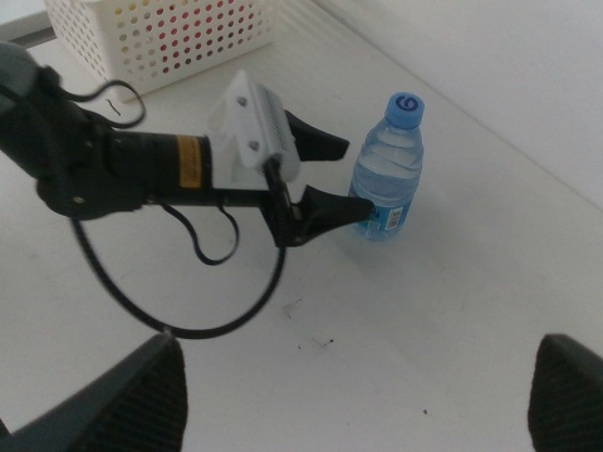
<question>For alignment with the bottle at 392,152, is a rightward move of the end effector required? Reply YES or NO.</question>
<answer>YES.</answer>
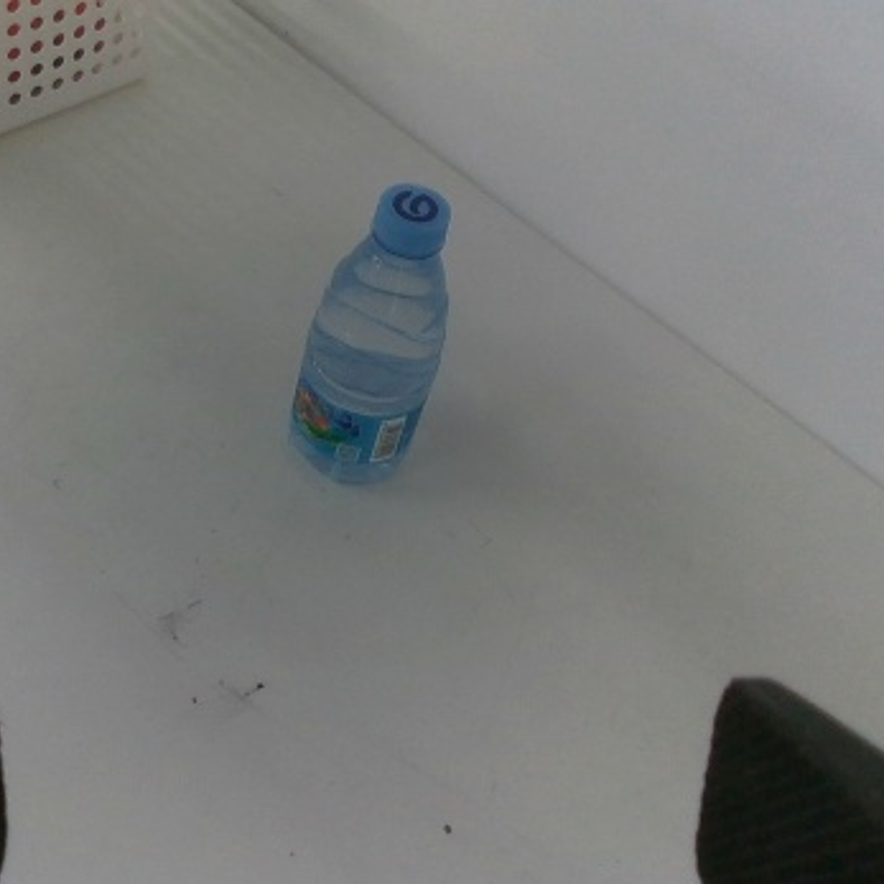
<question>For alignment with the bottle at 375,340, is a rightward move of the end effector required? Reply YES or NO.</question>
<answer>YES.</answer>
